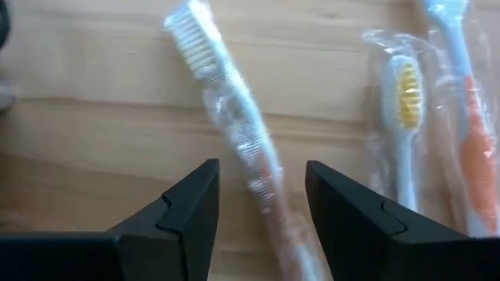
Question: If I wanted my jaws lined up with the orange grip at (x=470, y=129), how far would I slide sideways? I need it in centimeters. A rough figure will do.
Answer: That's 8 cm to the right.

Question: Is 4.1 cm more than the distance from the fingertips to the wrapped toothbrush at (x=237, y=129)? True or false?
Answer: true

